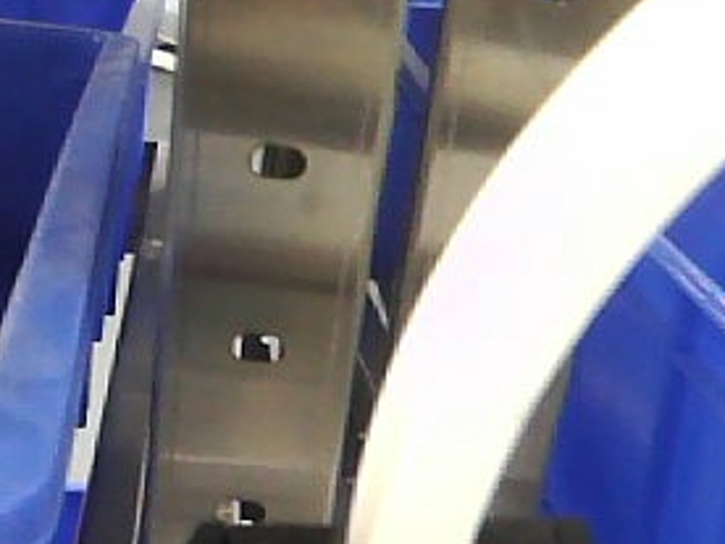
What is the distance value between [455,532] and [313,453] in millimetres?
273

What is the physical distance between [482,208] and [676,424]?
35.1 cm

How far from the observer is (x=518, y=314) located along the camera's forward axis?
0.099 m

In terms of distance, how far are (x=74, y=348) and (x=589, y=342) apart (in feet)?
0.941

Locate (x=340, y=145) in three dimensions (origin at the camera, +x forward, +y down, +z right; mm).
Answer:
(302, -29, -5)

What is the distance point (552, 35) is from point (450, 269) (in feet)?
0.741

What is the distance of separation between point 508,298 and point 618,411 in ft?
1.315

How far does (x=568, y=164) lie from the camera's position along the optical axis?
9.6 cm

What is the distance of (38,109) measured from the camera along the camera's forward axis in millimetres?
657

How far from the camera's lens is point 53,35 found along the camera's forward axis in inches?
25.63

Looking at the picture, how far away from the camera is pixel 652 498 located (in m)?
0.456

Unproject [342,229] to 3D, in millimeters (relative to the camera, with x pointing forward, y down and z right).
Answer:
(319, -10, -5)

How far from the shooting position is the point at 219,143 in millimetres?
301

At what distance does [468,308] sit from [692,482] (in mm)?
344

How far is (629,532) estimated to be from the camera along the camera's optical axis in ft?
1.555

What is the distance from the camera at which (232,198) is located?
0.306 metres

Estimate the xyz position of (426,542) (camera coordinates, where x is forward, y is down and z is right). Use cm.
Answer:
(9.9, 2.0, 0.5)

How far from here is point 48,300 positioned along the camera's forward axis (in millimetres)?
274
